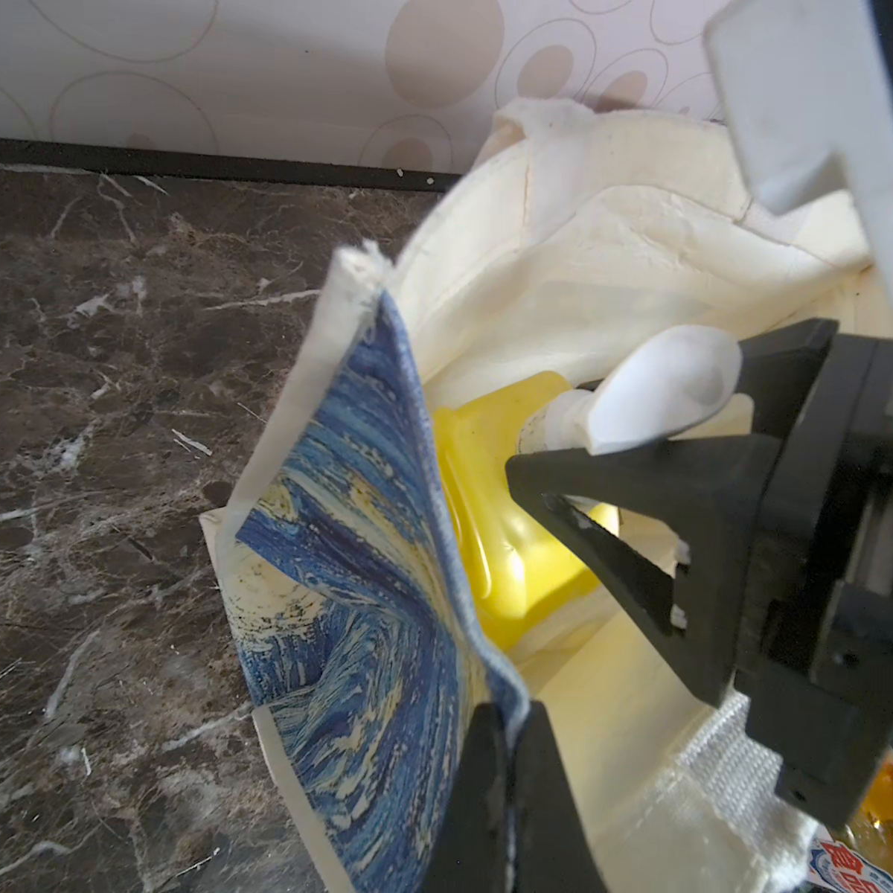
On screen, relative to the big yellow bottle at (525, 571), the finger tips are lower.
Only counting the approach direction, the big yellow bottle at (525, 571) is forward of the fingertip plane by 71 millimetres.
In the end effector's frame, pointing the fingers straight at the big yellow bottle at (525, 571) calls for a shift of 6 millimetres to the right and 24 millimetres down.
